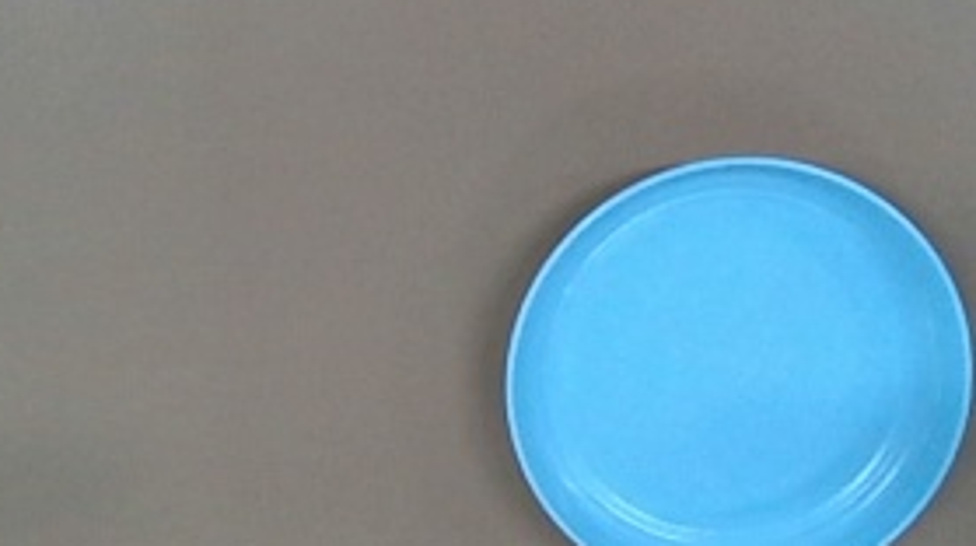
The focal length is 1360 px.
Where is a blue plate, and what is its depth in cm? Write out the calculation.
Position in the image: (743, 344)
Endpoints: (508, 379), (970, 379)
Size in the image = 970 - 508 = 462 px
Actual size ≈ 19.9 cm
Distance = focal length · actual size / size in the image = 1360 · 19.9 / 462 = 58.6 cm
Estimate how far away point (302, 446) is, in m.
0.607
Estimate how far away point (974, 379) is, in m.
0.602
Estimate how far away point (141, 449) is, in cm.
60.8
